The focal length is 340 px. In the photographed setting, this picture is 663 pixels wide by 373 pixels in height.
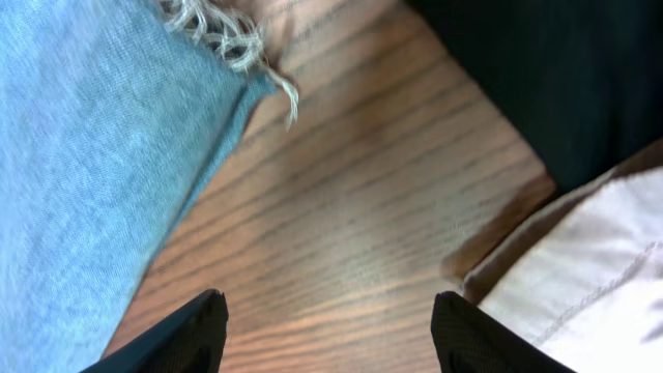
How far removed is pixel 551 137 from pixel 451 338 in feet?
0.271

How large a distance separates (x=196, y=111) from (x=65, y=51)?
0.052 metres

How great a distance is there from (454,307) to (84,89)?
150 millimetres

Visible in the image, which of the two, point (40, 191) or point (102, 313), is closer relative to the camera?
point (40, 191)

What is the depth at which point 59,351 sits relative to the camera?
0.211 m

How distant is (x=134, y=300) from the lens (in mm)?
186

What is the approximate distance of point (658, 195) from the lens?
0.102 meters

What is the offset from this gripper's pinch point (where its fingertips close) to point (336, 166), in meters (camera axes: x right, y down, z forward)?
(0.003, -0.043, 0.043)

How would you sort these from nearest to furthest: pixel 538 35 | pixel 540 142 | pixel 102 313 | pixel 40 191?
pixel 538 35 → pixel 540 142 → pixel 40 191 → pixel 102 313

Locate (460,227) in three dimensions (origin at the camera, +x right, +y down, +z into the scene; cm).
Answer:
(5.7, 1.8, 14.5)

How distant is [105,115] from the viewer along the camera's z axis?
0.134 metres

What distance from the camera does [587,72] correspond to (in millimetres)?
104

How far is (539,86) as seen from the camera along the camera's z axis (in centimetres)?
11.0

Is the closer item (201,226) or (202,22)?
(202,22)

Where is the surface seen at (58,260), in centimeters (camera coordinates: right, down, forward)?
(-14.2, 4.0, 17.5)

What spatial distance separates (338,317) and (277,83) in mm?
121

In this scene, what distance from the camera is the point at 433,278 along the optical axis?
6.23 inches

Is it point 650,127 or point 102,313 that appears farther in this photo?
point 102,313

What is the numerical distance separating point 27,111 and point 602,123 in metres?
0.219

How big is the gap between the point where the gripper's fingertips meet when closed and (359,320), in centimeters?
9.0

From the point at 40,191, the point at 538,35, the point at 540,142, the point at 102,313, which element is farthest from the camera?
the point at 102,313

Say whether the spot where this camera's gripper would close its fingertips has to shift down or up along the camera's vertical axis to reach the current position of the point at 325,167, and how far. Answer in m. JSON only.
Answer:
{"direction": "up", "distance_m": 0.042}

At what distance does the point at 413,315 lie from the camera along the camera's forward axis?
170 millimetres

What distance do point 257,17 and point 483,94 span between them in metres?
0.084

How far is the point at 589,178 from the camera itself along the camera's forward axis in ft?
0.397

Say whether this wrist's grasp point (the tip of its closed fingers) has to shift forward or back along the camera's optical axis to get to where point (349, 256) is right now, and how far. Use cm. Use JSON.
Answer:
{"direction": "forward", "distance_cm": 6.3}

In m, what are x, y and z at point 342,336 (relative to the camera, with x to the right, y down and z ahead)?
(0.008, 0.082, 0.182)
